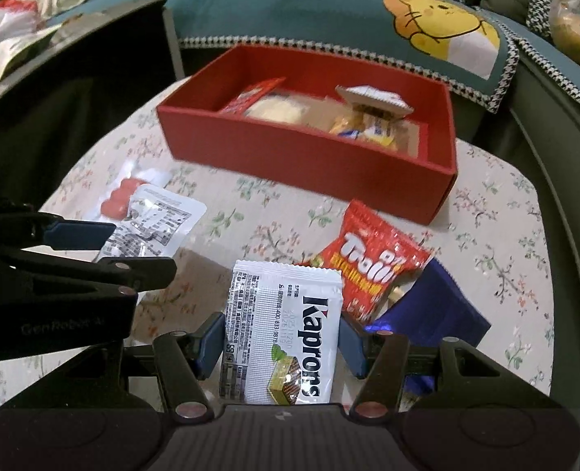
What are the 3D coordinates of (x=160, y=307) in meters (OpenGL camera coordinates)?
(-0.104, -0.057, -0.225)

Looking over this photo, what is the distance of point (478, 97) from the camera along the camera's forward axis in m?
0.461

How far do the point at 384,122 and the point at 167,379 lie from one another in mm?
295

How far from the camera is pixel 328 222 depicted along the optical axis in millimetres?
270

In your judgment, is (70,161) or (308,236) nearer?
(308,236)

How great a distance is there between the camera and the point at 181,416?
52 millimetres

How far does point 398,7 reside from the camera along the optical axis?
0.404 m

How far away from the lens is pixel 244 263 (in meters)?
0.143

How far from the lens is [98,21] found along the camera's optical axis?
365mm

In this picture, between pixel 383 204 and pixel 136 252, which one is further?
pixel 383 204

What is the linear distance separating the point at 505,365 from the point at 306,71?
0.400 meters

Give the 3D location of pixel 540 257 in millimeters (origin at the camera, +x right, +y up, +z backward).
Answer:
(272, -20, -249)

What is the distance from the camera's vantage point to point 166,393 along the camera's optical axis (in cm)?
6.0

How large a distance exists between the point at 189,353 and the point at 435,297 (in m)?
0.184

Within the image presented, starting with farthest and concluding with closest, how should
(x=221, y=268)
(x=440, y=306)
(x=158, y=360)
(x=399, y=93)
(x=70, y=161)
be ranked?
(x=70, y=161), (x=399, y=93), (x=221, y=268), (x=440, y=306), (x=158, y=360)

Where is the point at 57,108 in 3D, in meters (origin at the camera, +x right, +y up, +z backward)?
(-0.414, 0.235, -0.395)

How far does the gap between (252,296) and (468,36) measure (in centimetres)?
56.9

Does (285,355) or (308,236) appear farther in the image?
(308,236)

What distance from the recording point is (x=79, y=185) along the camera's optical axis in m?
0.303

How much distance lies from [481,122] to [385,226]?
515 millimetres

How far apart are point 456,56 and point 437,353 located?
56.2 centimetres

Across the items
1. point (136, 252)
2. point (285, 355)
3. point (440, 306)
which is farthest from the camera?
point (440, 306)

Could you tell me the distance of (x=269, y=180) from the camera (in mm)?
297
